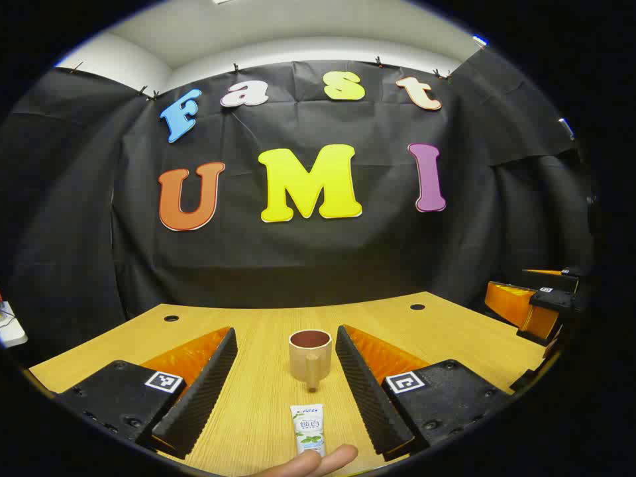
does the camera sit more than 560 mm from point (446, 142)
yes
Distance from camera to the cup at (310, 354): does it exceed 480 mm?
no
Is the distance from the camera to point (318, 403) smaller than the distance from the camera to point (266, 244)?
yes
